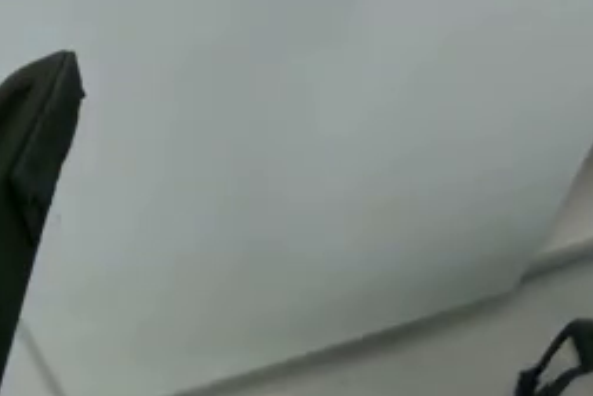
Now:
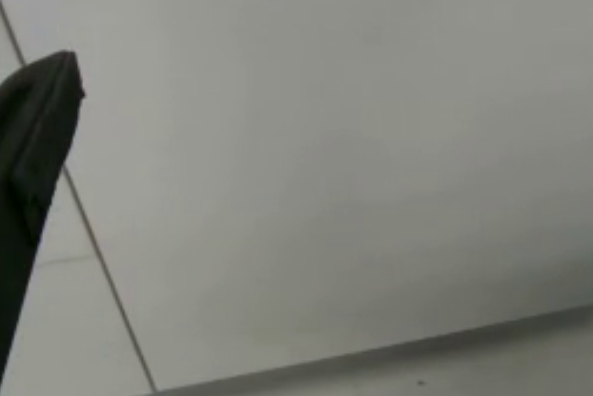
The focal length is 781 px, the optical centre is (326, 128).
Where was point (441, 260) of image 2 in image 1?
[356, 270]
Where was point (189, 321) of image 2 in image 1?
[106, 356]
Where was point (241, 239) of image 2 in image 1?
[154, 272]
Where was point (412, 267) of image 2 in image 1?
[329, 280]
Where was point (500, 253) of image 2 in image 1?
[412, 257]
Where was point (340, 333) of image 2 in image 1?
[261, 348]
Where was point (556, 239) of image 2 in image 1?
[465, 239]
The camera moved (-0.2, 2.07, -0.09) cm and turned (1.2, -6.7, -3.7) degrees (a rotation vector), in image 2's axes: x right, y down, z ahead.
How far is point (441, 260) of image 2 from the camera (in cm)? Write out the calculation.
Same point in image 1: (356, 270)
Lens distortion: small
Corrected for the turn = (356, 270) rotated by (-1.2, 6.7, 3.7) degrees = (439, 293)
Parallax in y = 293 - 260 = 33 px
Pixels from centre = 293 - 128 = 165 px
Depth = (focal length × move down - pixels from centre × move ahead) / parallax = (781 × 2.07 - 165 × (-0.09)) / 33 = (1616.67 - (-14.85)) / 33 = 1631.52 / 33 = 49.4 cm
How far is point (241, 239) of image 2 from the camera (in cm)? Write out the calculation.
Same point in image 1: (154, 272)
Lens distortion: small
Corrected for the turn = (154, 272) rotated by (-1.2, 6.7, 3.7) degrees = (238, 278)
Parallax in y = 278 - 239 = 39 px
Pixels from centre = 278 - 128 = 150 px
Depth = (focal length × move down - pixels from centre × move ahead) / parallax = (781 × 2.07 - 150 × (-0.09)) / 39 = (1616.67 - (-13.5)) / 39 = 1630.17 / 39 = 41.8 cm
